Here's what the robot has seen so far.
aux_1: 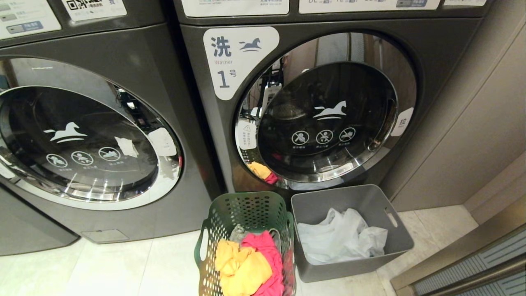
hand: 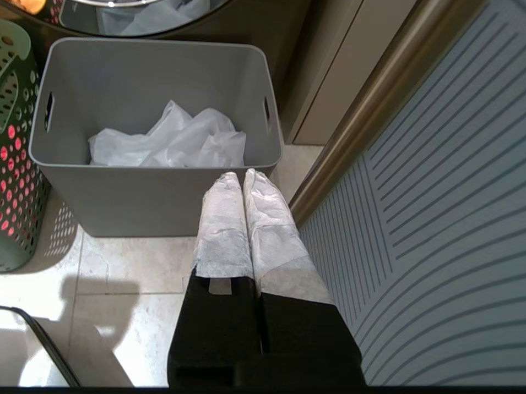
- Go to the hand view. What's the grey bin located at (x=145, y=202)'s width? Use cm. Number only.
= 36.6
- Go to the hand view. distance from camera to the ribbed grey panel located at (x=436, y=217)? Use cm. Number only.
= 26.6
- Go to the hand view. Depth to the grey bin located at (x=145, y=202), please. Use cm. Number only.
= 58.7
